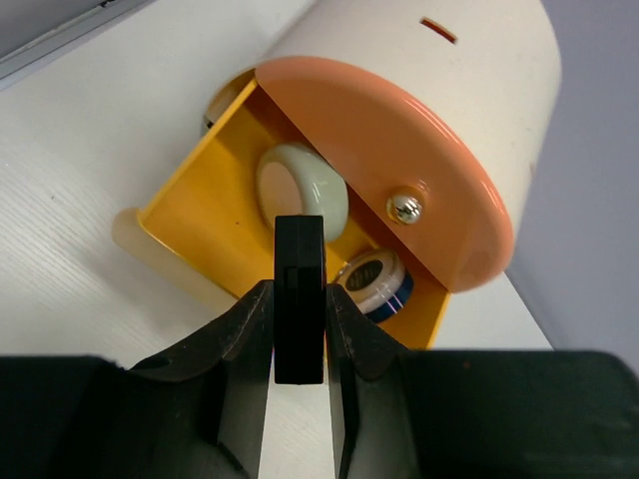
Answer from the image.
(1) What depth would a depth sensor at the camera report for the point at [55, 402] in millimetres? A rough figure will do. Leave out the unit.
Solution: 31
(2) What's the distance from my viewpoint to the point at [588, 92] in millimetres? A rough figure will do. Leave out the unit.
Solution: 432
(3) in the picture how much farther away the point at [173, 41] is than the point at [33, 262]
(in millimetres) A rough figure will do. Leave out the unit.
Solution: 80
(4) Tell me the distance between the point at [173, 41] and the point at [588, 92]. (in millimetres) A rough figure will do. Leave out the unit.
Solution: 448
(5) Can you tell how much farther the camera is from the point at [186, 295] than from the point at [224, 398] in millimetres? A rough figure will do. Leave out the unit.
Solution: 288
